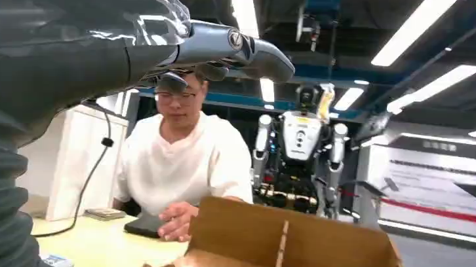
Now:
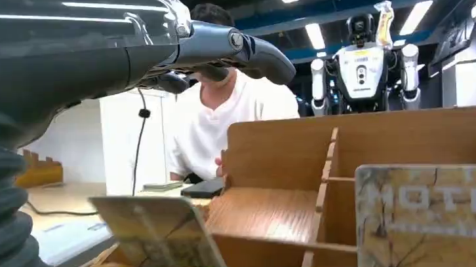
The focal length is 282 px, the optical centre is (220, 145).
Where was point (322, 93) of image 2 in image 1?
[264, 147]
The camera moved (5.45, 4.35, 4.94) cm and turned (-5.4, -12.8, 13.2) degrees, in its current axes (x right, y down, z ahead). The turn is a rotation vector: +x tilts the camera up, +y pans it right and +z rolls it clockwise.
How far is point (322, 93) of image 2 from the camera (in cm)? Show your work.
Same point in image 1: (264, 147)
Lens distortion: small
With the camera's turn undone = (264, 147) rotated by (5.4, 12.8, -13.2) degrees = (328, 101)
Disparity in y = 101 - 93 = 8 px, too small to triangulate
Depth ≈ 187.9 cm
